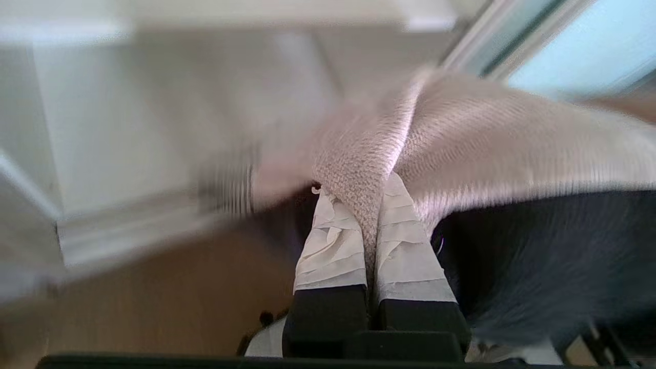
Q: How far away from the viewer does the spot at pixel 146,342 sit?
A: 27.0 inches
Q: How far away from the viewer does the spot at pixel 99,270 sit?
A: 26.5 inches
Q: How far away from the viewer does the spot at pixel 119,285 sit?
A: 28.2 inches
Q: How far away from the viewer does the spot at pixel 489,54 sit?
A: 24.4 inches
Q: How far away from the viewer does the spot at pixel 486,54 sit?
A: 24.4 inches
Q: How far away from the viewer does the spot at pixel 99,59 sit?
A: 31.7 inches
